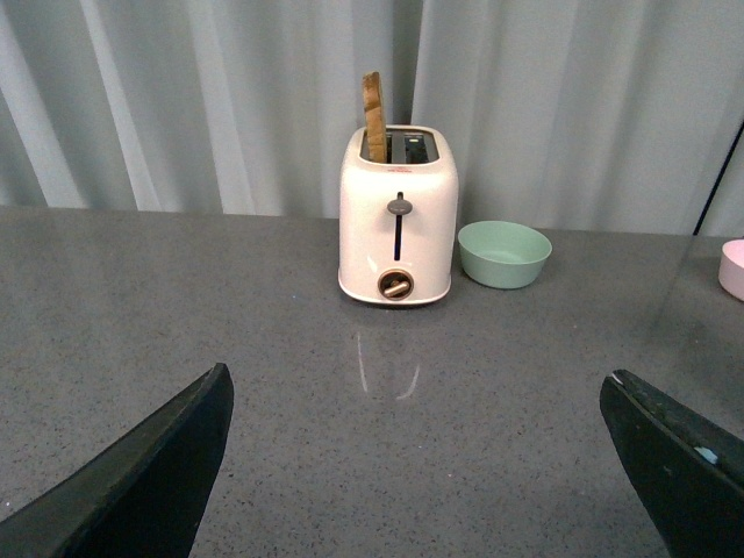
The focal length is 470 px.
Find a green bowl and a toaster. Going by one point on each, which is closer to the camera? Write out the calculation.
Green bowl: at (517, 247), depth ≈ 65.6 cm
Toaster: at (399, 202), depth ≈ 45.0 cm
Comparison: 45.0 < 65.6
Closer: toaster
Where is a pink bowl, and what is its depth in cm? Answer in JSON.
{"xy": [732, 260], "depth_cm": 58.4}
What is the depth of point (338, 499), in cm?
33.9
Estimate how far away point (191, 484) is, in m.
0.083
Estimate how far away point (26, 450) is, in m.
0.371
